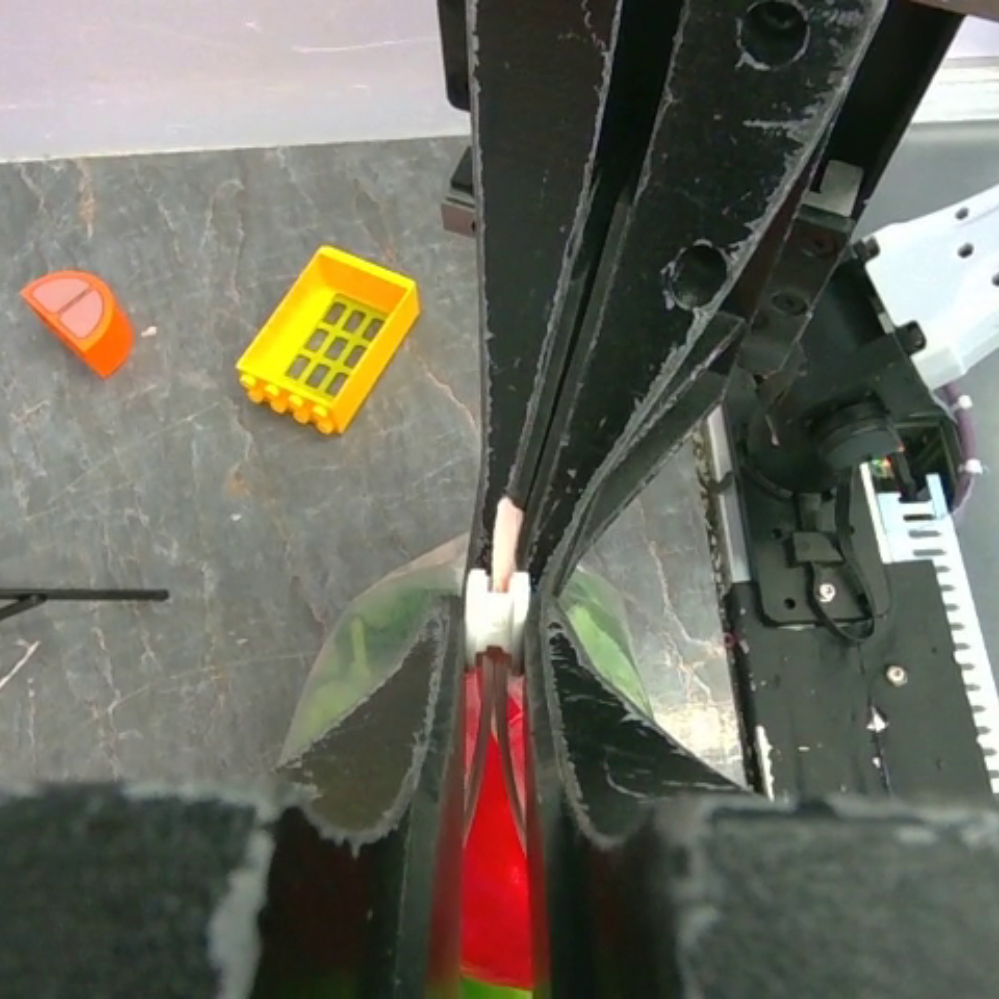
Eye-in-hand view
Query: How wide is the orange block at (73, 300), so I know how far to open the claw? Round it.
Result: Approximately 4 centimetres.
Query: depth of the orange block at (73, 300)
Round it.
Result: Somewhere near 53 centimetres.
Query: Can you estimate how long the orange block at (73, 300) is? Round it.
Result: I'd guess 7 centimetres.
